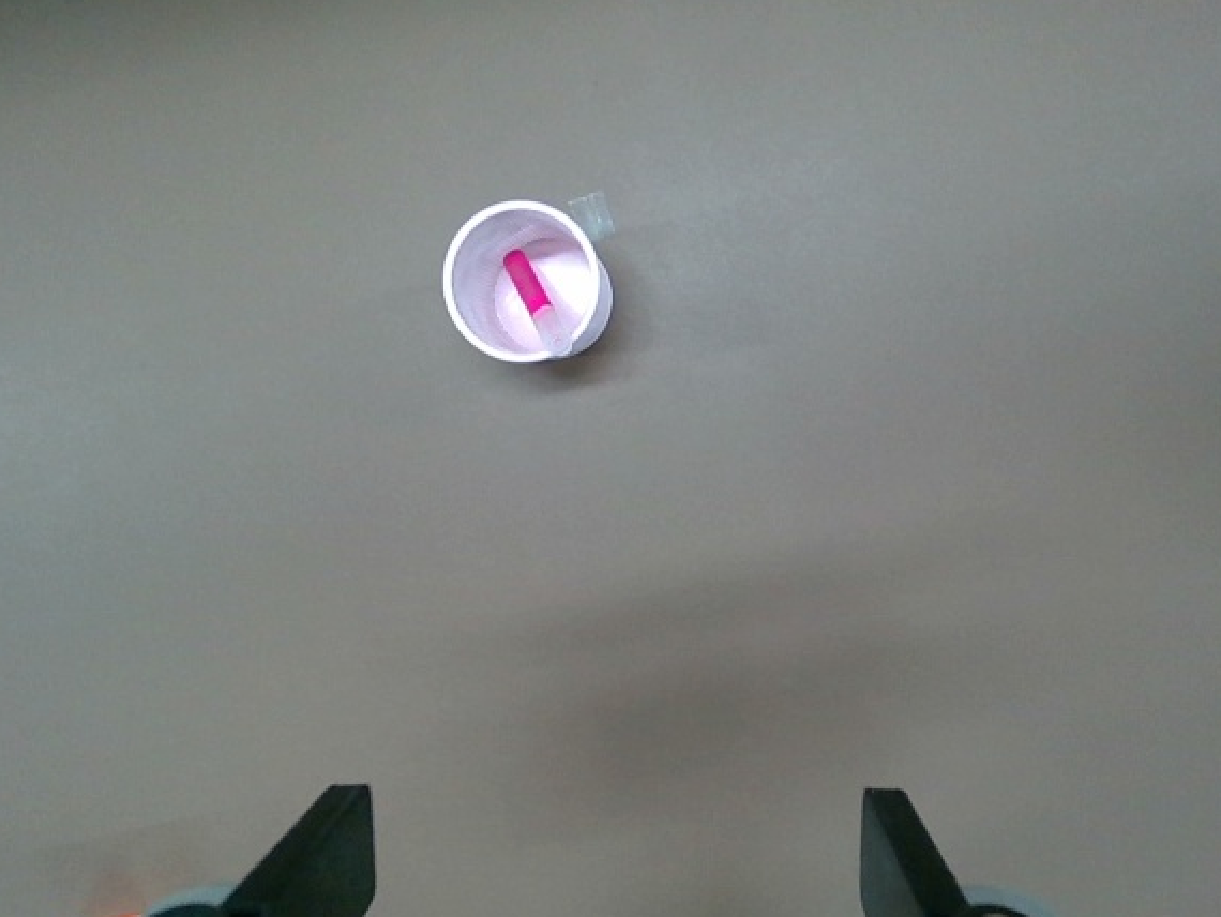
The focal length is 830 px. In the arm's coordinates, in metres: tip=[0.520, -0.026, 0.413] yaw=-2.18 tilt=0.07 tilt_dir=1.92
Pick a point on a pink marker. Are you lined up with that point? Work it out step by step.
Pink marker: pixel (521, 271)
Going straight down, the gripper lands at: (683, 493)
Offset right in the image ≈ -0.098 m
Offset up in the image ≈ 0.150 m
Image right, in the arm's axes = (cos(yaw), sin(yaw)) = (cos(-2.18), sin(-2.18)) = (-0.572, -0.820)
Image up, in the arm's axes = (-sin(yaw), cos(yaw)) = (0.820, -0.572)
Move = offset right × image right + offset up × image up = -0.098 × (-0.572, -0.820) + 0.150 × (0.820, -0.572) = (0.179, -0.005) m
New position = tip + move = (0.520, -0.026) + (0.179, -0.005) = (0.699, -0.031) m
Distance to move = √(0.179² + (-0.005)²) = 0.179 m
Lined up (within 0.02 m)? 0.179 ≥ 0.02, so no
